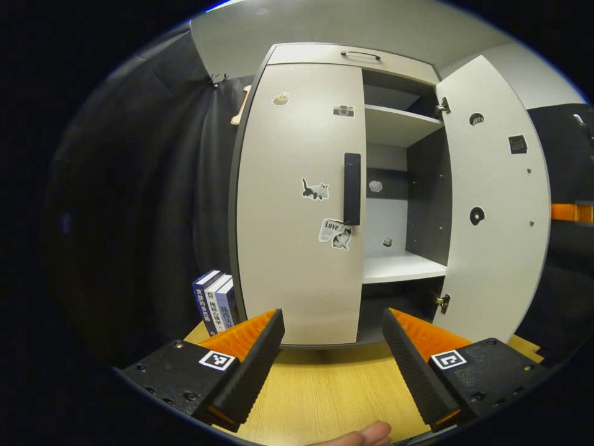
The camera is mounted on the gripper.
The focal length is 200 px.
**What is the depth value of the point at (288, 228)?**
0.368 m

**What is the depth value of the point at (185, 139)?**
0.679 m

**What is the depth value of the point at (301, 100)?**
0.351 m

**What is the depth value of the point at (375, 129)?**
0.496 m

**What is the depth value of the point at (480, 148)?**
0.237 m

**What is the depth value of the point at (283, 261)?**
0.373 m

